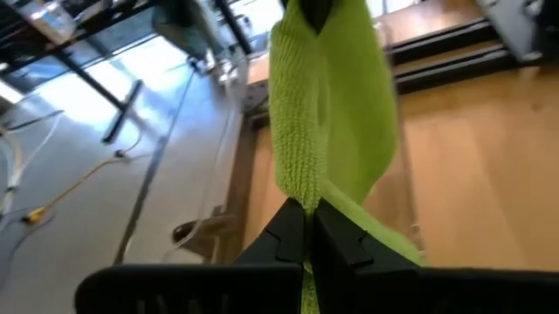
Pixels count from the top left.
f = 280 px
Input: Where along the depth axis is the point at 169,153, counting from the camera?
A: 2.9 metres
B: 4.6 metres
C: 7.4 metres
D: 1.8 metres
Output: D
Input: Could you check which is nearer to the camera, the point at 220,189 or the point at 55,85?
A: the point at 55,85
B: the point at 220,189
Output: B
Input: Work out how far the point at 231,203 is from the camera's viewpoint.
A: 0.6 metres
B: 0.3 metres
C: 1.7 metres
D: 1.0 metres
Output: B
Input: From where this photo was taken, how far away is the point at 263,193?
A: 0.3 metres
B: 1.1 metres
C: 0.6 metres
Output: A
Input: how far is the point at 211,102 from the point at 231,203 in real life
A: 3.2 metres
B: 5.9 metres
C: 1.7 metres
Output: C
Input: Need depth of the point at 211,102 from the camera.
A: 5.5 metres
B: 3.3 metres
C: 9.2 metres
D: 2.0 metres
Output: D
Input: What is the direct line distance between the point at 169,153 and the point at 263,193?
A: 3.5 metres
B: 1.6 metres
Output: B
